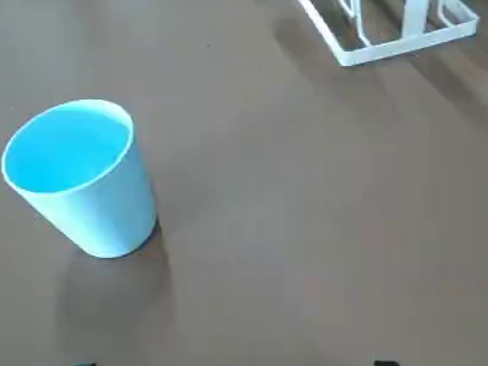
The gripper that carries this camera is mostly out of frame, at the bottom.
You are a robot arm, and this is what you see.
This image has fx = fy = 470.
**Under 100 mm from my fingertips to the blue cup at 71,161? Yes or no?**
No.

